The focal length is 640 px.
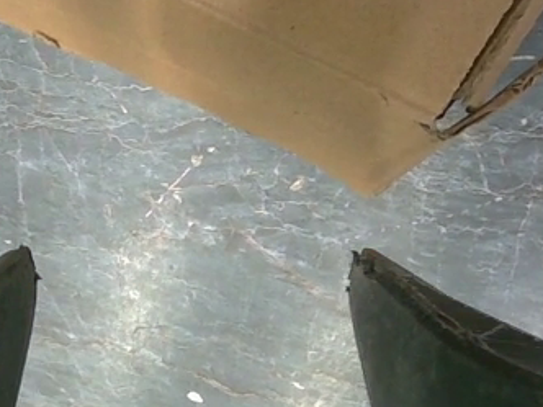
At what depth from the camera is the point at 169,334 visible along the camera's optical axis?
0.281 meters

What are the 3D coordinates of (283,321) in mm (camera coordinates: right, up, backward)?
(4, -47, -256)

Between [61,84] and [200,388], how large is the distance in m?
0.154

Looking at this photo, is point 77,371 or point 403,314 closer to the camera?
point 403,314

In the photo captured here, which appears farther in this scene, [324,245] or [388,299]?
[324,245]

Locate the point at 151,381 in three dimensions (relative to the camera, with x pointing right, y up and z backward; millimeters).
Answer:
(-58, -86, -303)

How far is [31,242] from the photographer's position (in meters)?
0.273

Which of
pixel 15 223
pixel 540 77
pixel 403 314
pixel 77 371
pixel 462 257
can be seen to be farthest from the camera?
pixel 77 371

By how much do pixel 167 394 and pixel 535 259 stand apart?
0.586ft

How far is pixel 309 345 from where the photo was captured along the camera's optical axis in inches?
10.23

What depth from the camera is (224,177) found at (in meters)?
0.226

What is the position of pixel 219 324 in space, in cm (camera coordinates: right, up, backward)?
(-2.2, -5.1, -26.8)

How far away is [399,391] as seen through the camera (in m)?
0.117

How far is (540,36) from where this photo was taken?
17.4 centimetres

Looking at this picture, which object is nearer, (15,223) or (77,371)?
(15,223)

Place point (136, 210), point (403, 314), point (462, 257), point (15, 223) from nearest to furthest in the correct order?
point (403, 314)
point (462, 257)
point (136, 210)
point (15, 223)

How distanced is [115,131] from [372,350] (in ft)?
0.438

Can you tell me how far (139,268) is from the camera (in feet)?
0.863

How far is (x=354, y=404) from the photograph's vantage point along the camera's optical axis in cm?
27.2

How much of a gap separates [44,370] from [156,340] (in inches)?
3.23

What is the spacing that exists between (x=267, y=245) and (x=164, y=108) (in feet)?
0.207

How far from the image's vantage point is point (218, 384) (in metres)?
0.290
